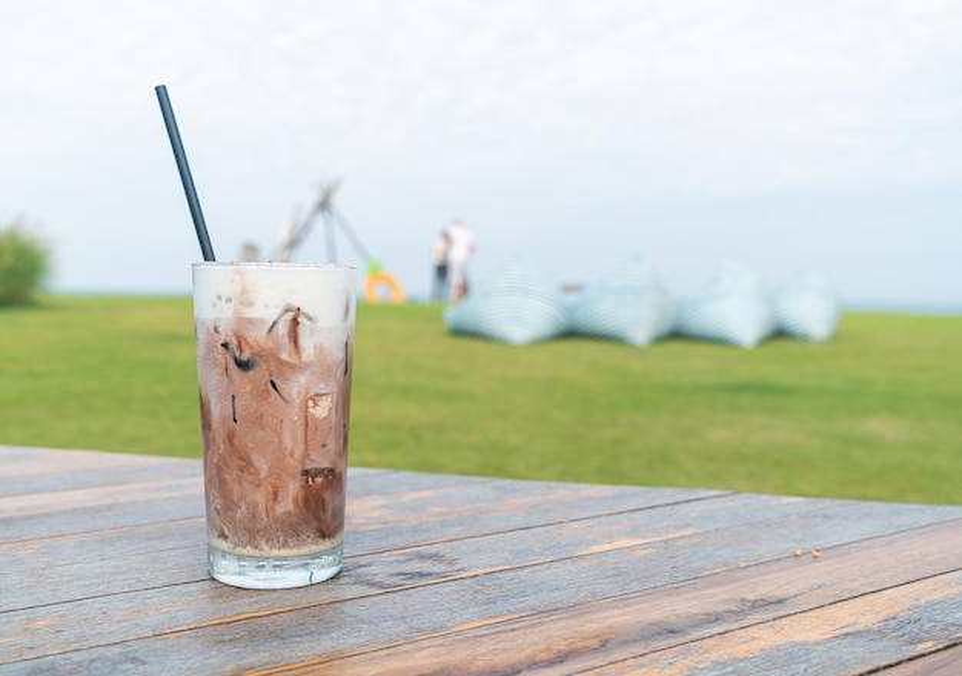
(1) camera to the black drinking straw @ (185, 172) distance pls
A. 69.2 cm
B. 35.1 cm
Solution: A.
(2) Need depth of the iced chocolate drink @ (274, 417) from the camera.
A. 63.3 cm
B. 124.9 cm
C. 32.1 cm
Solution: A.
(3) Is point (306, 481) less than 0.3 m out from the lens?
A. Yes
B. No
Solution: B.
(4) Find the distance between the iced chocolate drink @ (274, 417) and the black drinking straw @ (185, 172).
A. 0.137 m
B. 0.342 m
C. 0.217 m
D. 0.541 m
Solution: A.
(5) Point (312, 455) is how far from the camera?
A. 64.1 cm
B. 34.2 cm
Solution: A.
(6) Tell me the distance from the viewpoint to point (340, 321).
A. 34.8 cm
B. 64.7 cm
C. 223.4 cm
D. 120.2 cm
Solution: B.
